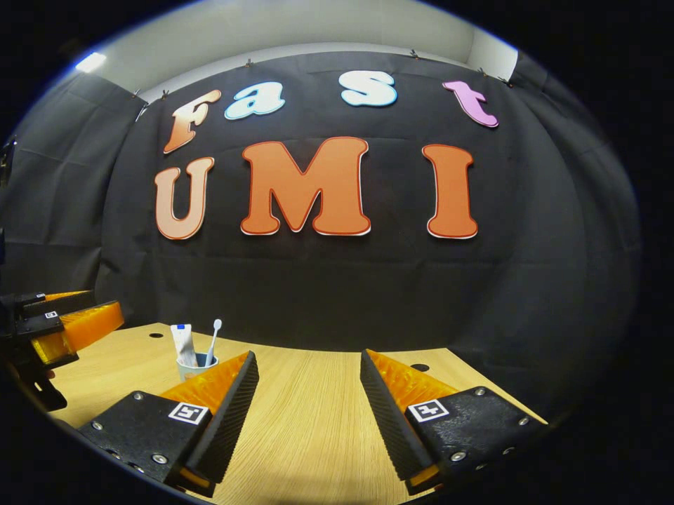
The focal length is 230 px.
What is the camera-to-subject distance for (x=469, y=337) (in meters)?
0.594

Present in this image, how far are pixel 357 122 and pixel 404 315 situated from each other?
0.648 metres

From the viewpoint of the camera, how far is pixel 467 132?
20.57 inches

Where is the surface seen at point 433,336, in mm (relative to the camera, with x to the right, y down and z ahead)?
(309, 288, 613)

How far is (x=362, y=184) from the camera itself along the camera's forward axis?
1.868 feet

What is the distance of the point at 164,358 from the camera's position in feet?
1.373

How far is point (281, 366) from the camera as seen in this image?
51.5cm

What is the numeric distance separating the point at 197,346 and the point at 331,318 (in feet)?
1.489

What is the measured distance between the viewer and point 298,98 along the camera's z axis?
0.558 meters

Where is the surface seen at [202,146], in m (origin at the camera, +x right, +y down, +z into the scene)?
(-0.449, -0.431, 0.600)

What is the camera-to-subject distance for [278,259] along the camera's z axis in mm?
622

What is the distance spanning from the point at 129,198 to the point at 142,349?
2.264 feet

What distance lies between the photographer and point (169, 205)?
0.625 m

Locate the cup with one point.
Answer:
(195, 366)

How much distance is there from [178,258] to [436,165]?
89.5 cm
